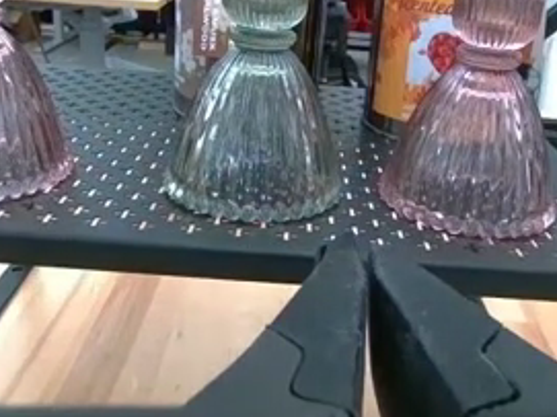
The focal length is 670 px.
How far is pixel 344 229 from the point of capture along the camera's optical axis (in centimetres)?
22.5

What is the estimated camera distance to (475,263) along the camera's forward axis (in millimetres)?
210

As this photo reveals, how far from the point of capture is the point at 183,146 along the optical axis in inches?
9.51

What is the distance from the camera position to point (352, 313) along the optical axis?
0.080 m

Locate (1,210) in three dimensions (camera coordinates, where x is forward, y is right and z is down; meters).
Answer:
(0.224, -0.092, 0.000)

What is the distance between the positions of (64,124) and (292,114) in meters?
0.130

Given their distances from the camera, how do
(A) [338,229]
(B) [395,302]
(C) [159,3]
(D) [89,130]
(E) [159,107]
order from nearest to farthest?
(B) [395,302]
(A) [338,229]
(D) [89,130]
(E) [159,107]
(C) [159,3]

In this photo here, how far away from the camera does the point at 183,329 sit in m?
0.402

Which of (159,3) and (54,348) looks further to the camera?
(159,3)

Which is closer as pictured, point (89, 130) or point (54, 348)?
point (89, 130)

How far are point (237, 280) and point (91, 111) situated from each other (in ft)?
0.497

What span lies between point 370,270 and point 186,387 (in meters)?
0.283

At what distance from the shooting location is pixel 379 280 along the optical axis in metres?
0.093

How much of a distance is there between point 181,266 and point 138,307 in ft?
0.710

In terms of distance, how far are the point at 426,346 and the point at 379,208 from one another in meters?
0.176

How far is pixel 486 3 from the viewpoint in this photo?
0.716ft

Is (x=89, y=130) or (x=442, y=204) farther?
(x=89, y=130)

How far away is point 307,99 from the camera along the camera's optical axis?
23.4 centimetres

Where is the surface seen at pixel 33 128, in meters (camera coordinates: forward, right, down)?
(0.230, -0.083, -0.028)

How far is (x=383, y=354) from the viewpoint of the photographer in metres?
0.093

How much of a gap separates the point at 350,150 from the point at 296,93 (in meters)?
0.075

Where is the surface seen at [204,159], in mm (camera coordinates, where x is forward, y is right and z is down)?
(234, -26, -18)

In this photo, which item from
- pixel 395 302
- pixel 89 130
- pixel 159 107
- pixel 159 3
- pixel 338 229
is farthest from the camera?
pixel 159 3
